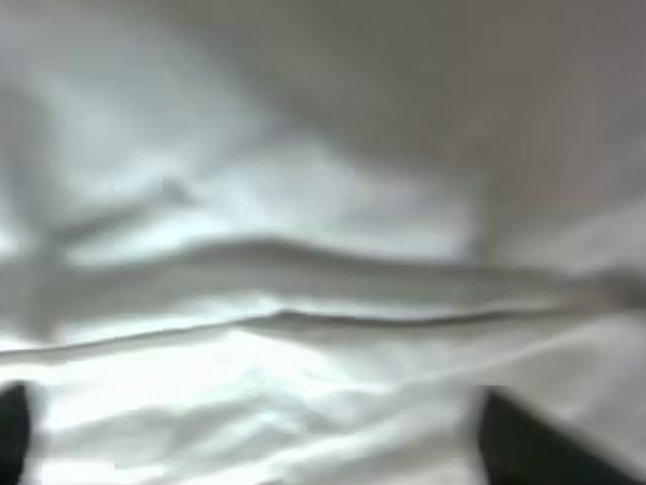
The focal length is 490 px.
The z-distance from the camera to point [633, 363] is 6 inches.
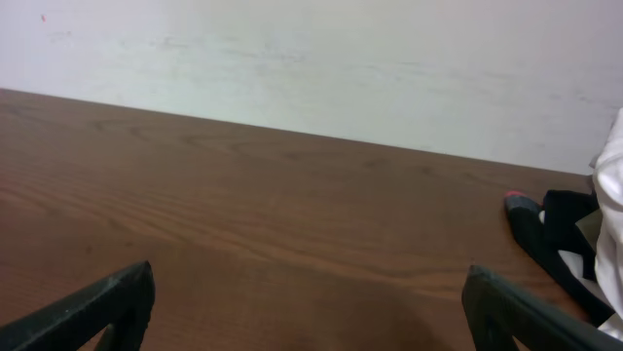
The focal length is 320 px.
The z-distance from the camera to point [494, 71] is 20 inches.
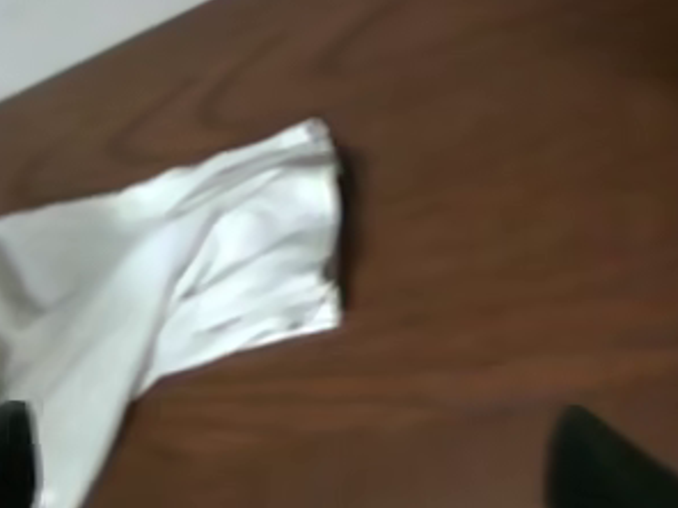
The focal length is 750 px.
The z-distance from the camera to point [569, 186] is 16 inches.
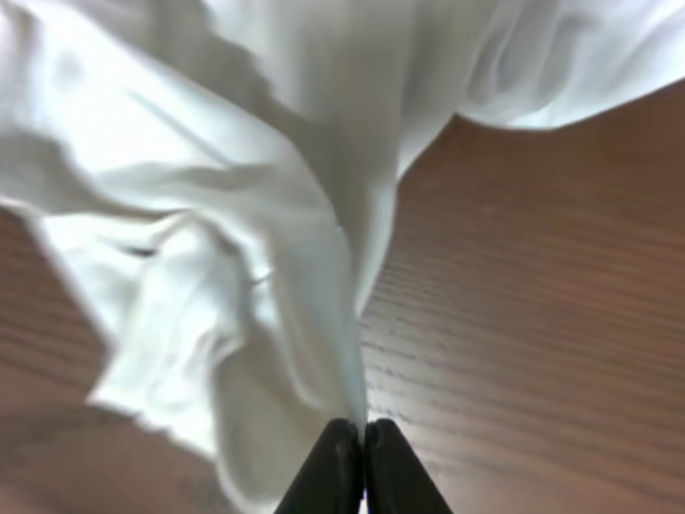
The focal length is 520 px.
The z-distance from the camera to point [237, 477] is 8 inches.
